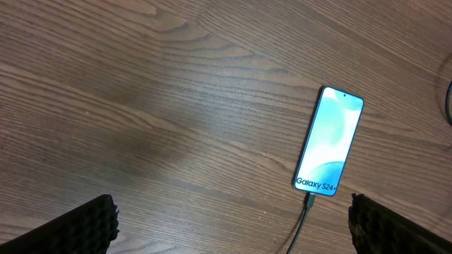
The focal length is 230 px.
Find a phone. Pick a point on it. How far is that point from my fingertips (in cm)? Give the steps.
Where the fingertips would meet: pixel (224, 208), depth ≈ 9.5 cm
Phone: pixel (340, 108), depth ≈ 33.6 cm
Ahead = object depth - fingertip depth = 33.6 - 9.5 = 24.1 cm
Right of the fingertips ≈ 16.8 cm
Down from the fingertips ≈ -6.2 cm
Straight-line distance = √(ahead² + right² + down²) = √(24.1² + 16.8² + (-6.2)²) = 30.0 cm
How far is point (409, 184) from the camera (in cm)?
39.9
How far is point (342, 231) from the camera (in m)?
0.379
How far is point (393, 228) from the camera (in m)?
0.070
